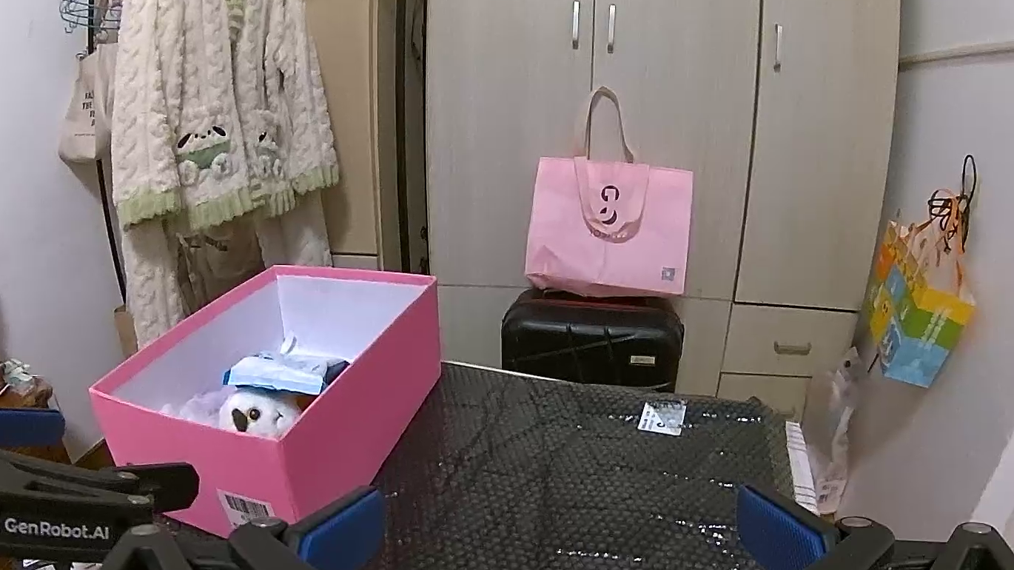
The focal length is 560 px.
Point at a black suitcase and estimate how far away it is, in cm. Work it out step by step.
Position in the image: (556, 335)
Edge pixels: (501, 329), (681, 347)
Size in the image = sqrt((681 - 501)^2 + (347 - 329)^2) = 181 px
Real size: about 34.8 cm
Depth = focal length * real size / size in the image = 560 * 34.8 / 181 = 107.7 cm
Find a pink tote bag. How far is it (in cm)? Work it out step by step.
Position in the image: (610, 228)
Edge pixels: (535, 185), (691, 200)
Size in the image = sqrt((691 - 535)^2 + (200 - 185)^2) = 157 px
Real size: about 30.9 cm
Depth = focal length * real size / size in the image = 560 * 30.9 / 157 = 110.2 cm
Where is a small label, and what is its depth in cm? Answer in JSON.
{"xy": [663, 415], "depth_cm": 51.7}
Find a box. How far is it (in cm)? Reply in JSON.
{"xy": [309, 472], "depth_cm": 32.2}
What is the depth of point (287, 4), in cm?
90.5
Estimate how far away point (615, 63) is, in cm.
99.9
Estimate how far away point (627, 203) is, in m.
1.039
